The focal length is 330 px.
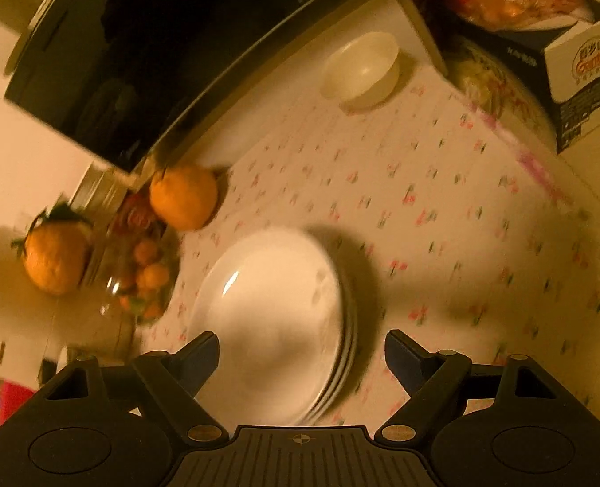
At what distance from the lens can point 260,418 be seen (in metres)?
0.233

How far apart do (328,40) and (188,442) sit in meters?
0.452

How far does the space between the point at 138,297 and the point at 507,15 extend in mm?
673

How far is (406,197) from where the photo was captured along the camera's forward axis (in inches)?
10.44

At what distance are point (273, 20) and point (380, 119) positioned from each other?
0.541 ft

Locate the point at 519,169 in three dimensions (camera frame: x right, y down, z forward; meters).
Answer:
(0.162, -0.056, 0.202)

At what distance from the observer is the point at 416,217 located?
0.250m

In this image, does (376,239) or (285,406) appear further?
(376,239)

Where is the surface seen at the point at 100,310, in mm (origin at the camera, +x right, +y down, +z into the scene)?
(-300, 97, 425)

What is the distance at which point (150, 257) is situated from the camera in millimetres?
428

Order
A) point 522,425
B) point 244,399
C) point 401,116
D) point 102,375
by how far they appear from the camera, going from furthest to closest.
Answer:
point 401,116 → point 244,399 → point 102,375 → point 522,425

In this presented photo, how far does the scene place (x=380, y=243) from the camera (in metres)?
0.263

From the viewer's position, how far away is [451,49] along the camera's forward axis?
22.42 inches

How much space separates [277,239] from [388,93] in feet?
0.657

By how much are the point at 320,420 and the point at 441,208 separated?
0.186 m

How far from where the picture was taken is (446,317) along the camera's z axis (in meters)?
0.203

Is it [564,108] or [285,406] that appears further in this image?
[564,108]

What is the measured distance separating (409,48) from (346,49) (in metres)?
0.125

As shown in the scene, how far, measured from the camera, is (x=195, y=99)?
1.196ft

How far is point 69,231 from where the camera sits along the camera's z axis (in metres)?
0.351

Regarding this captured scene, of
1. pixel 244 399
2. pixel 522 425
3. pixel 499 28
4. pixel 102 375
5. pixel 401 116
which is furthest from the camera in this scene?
pixel 499 28

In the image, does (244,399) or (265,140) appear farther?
(265,140)

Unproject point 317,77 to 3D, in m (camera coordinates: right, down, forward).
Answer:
(0.024, -0.228, 0.415)
